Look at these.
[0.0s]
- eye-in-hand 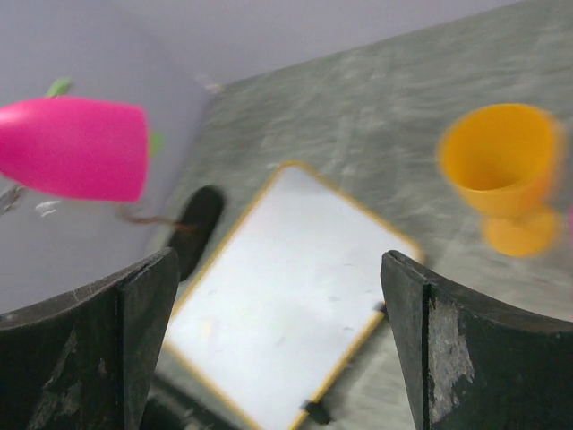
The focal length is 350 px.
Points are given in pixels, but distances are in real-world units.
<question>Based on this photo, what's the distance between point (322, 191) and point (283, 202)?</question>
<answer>5.3 cm.</answer>
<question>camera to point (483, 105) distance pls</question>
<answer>48.4 cm.</answer>
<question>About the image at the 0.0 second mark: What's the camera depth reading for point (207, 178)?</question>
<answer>81.6 cm.</answer>
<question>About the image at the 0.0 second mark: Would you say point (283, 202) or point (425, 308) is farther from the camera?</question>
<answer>Point (283, 202).</answer>
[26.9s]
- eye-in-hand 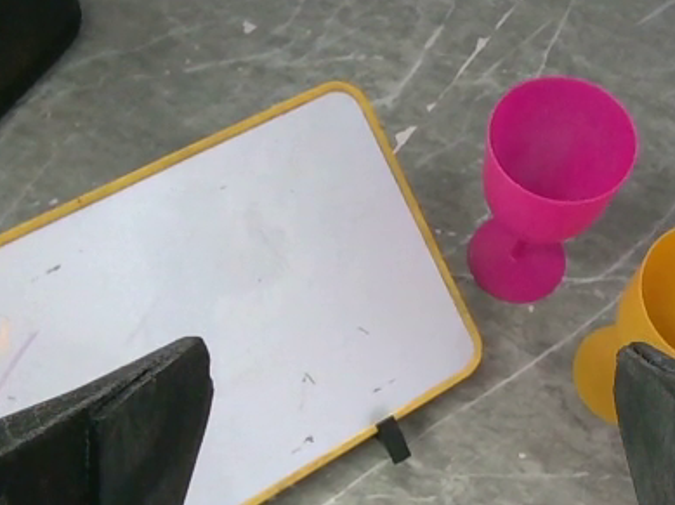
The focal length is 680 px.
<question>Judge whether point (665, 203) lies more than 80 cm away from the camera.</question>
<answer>No.</answer>
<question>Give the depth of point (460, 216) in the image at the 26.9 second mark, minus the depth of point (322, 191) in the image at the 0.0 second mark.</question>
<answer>8.1 cm.</answer>
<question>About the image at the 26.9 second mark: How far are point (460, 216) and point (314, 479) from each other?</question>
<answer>22.4 cm.</answer>
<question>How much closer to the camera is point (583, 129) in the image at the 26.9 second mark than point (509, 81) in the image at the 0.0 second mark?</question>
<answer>8.1 cm.</answer>
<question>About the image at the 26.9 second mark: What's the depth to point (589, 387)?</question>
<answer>46.4 cm.</answer>
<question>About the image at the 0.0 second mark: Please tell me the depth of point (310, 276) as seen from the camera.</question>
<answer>43.9 cm.</answer>
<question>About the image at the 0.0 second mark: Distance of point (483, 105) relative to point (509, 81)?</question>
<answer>4.6 cm.</answer>
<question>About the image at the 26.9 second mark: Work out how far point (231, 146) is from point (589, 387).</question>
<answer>29.1 cm.</answer>
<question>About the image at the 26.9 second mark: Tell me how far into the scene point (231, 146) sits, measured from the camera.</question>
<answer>41.3 cm.</answer>
